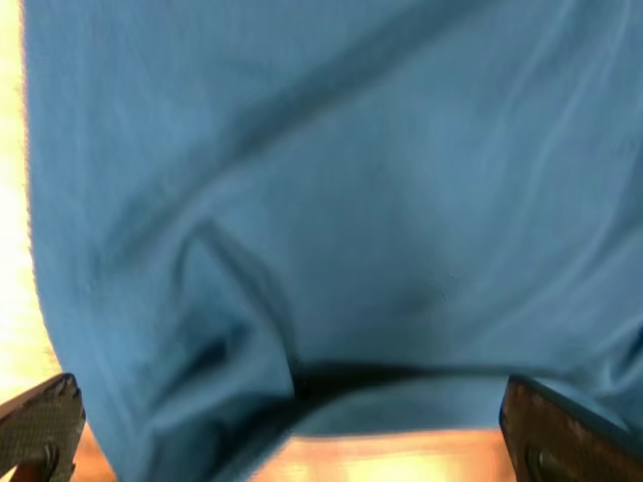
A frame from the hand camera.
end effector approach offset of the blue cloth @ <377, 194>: 144 mm
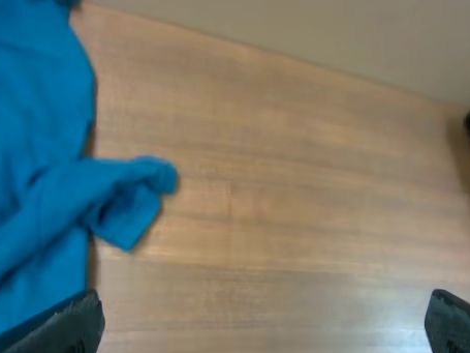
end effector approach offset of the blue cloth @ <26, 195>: 187 mm
